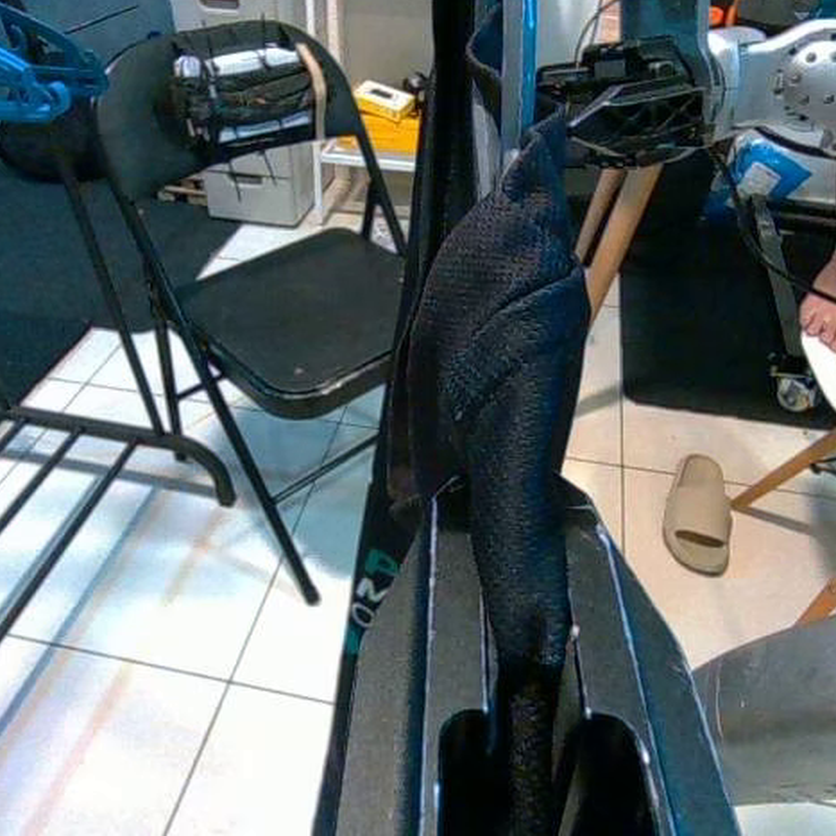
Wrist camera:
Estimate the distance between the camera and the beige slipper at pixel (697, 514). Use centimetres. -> 122
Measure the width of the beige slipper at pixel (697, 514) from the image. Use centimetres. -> 11
